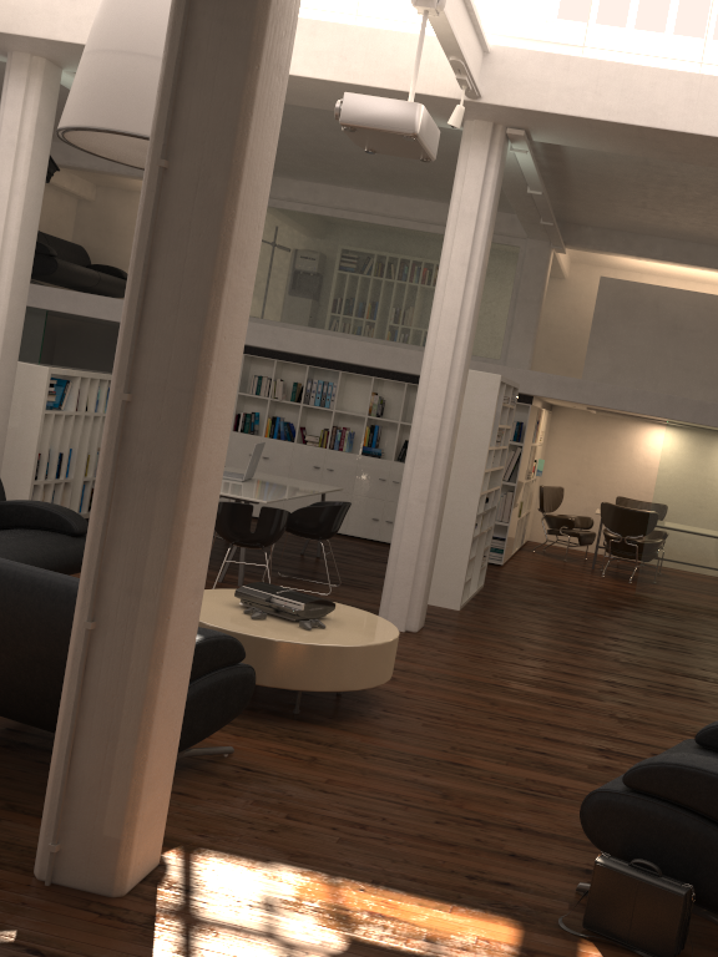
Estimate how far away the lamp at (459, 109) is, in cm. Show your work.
Edges: (463, 90), (457, 129)
Physical span: about 34.1 cm
Span in pixels = sqrt((463 - 457)^2 + (129 - 90)^2) = 39 px
Focal length: about 1110 px
Distance = focal length * physical span / span in pixels = 1110 * 34.1 / 39 = 970.5 cm
